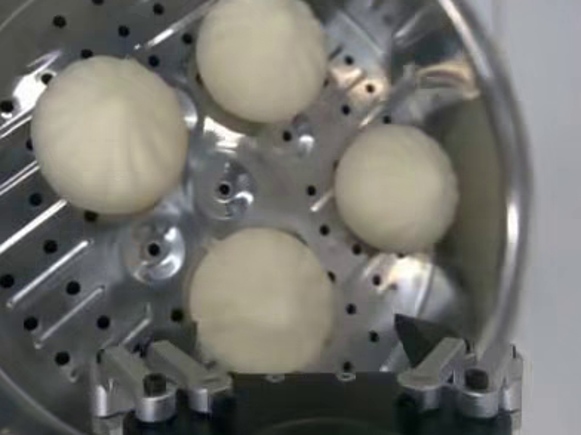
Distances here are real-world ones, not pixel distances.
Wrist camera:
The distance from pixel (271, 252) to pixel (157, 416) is 11.1 cm.
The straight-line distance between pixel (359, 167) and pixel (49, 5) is 18.6 cm.
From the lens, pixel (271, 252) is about 24.1 cm away.
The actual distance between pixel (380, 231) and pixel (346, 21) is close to 13.4 cm.
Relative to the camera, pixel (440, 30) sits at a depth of 27.7 cm.
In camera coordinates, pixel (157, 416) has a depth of 14.1 cm.
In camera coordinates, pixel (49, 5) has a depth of 25.1 cm.
